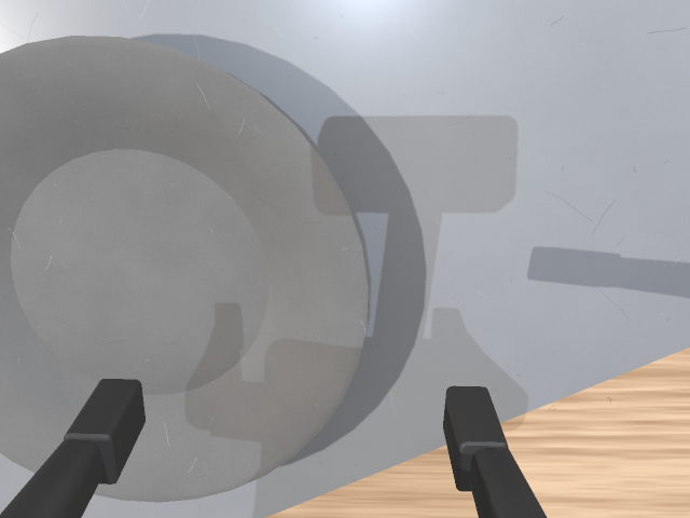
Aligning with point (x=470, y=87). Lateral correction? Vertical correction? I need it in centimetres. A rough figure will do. Right 5 cm, up 5 cm.
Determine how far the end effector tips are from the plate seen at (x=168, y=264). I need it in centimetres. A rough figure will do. 12 cm.
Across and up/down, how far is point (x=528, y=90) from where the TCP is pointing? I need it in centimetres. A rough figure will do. Right 7 cm, up 5 cm.
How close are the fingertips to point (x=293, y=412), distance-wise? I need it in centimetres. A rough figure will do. 11 cm.
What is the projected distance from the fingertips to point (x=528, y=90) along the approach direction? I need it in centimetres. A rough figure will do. 11 cm.
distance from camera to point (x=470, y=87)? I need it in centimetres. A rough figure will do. 22 cm.
